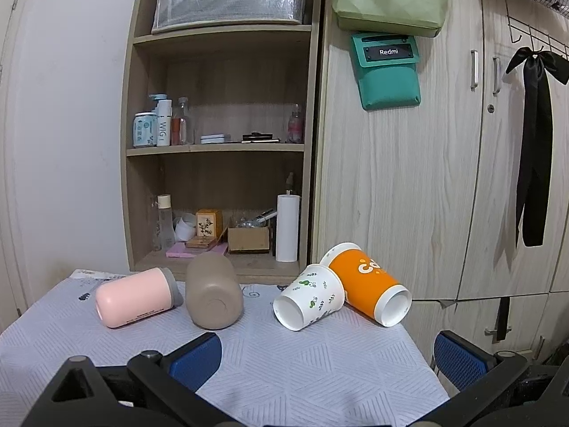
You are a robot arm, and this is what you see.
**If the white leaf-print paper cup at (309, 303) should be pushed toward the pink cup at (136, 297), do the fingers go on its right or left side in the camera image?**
Right

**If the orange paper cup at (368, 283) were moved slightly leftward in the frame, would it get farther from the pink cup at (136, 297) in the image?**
No

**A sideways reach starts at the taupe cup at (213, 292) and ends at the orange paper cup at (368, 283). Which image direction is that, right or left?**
Right

